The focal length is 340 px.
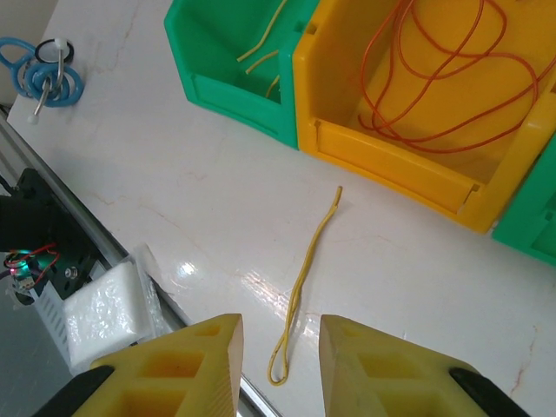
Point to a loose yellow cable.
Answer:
(306, 268)

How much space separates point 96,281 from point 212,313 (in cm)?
12.7

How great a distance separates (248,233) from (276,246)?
2.8 centimetres

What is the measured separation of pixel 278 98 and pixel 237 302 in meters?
0.166

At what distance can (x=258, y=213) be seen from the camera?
10.76 inches

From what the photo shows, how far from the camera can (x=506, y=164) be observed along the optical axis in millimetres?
141

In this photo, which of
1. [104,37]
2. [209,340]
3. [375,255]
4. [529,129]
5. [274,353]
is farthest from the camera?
[104,37]

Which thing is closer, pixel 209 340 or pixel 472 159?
pixel 209 340

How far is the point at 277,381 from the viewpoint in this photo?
9.62 inches

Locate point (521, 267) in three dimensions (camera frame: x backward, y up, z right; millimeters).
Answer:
(-186, -32, 135)

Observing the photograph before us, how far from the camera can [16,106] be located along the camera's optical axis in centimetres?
50.6

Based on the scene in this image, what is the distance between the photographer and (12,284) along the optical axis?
44.2 cm

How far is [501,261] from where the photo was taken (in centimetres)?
19.1

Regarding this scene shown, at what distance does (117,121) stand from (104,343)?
0.234 metres

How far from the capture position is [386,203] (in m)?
0.226

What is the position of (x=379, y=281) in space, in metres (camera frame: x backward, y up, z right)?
(-0.221, -0.047, 0.067)

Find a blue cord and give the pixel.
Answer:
(43,78)

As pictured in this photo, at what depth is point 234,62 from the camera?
29.6 cm

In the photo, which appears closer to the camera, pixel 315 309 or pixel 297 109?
pixel 297 109
